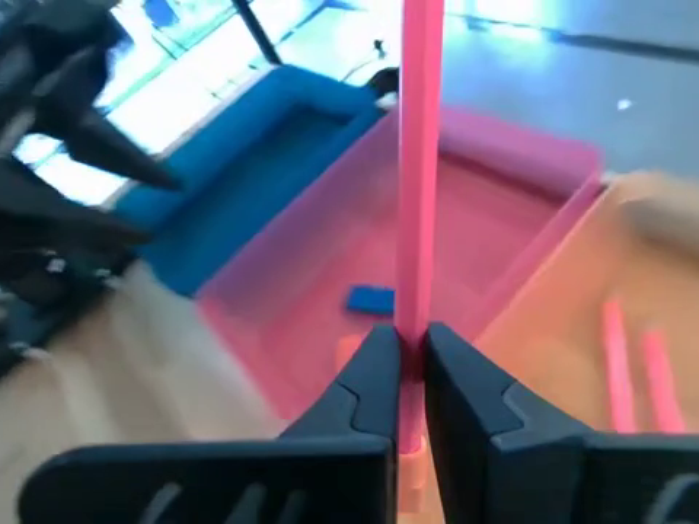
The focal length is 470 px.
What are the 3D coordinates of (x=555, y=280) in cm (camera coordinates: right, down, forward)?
(12.5, 1.1, 28.0)

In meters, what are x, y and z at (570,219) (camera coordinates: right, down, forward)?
(0.135, -0.026, 0.282)

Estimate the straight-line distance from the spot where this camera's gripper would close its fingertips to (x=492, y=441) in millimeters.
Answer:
51

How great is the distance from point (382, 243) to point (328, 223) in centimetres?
5.4

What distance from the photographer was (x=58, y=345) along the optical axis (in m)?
0.527

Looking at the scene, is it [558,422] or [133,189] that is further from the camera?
[133,189]

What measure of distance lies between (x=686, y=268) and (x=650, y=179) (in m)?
0.066

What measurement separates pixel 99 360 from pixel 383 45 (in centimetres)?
243.9

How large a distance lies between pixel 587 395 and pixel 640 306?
2.71 inches

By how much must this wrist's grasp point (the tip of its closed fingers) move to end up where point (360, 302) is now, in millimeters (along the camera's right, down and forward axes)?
(-6, 13, 269)

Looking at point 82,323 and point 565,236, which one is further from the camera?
point 82,323

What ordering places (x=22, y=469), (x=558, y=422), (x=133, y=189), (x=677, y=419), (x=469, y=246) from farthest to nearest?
(x=133, y=189) > (x=22, y=469) > (x=469, y=246) > (x=677, y=419) > (x=558, y=422)

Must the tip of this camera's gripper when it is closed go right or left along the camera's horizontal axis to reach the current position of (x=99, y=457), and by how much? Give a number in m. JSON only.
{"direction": "left", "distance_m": 0.034}

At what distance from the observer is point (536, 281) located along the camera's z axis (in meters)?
0.266

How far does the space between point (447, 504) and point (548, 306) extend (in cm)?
24.2

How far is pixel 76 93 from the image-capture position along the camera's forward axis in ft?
0.867

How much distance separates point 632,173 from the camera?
0.920 ft

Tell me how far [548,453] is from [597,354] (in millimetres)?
279

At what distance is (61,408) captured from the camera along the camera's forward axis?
46.3 centimetres

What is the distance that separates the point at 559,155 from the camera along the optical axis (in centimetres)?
32.0

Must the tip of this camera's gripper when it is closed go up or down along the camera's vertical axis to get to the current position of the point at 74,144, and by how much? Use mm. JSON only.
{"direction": "up", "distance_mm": 84}

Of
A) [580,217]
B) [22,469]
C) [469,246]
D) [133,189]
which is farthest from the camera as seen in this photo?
[133,189]

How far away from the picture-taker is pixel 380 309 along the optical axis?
0.367 meters

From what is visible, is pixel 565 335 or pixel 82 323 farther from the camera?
pixel 82 323

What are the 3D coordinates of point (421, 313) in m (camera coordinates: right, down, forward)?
(0.015, 0.010, 0.095)

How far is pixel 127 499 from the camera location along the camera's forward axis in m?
0.036

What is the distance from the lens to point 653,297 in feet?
0.954
